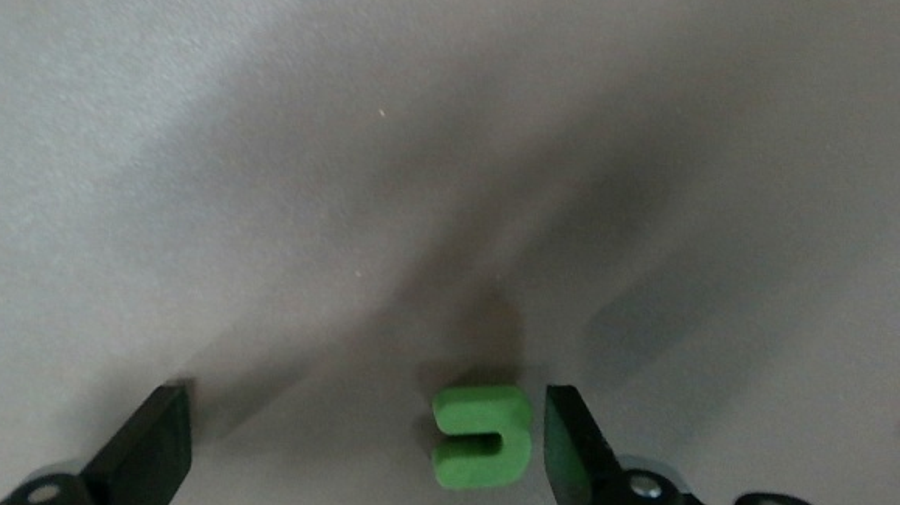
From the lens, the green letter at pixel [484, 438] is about 16 cm away.
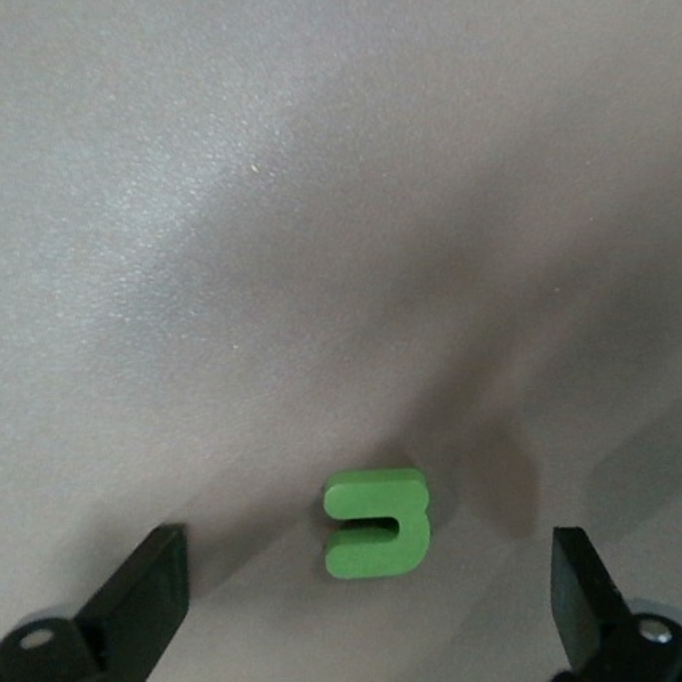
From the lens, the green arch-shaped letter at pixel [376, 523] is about 15 cm away.
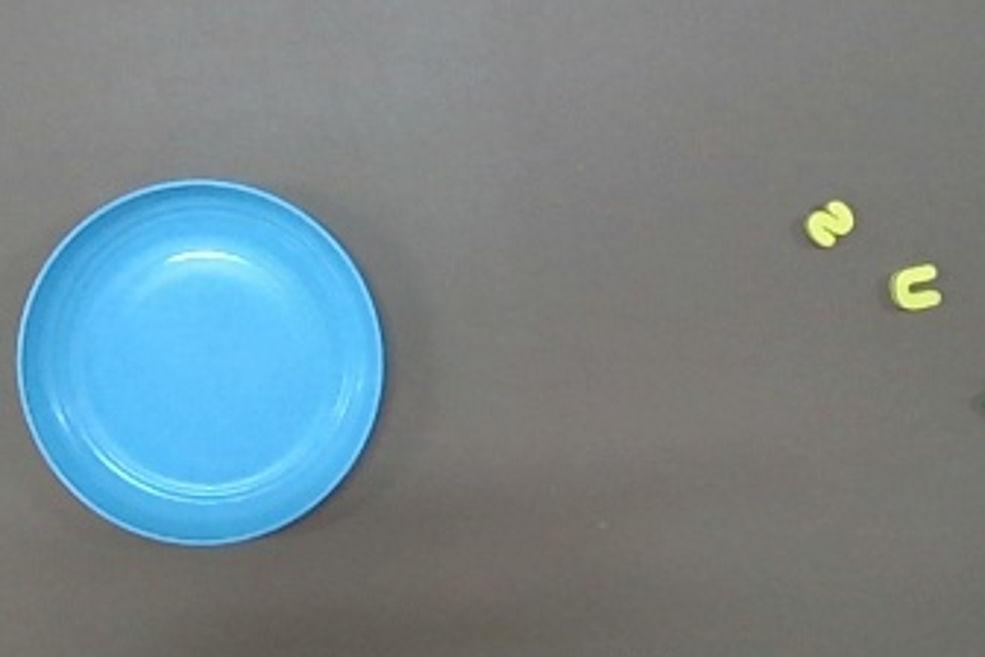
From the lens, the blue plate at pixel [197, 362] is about 63 cm away.
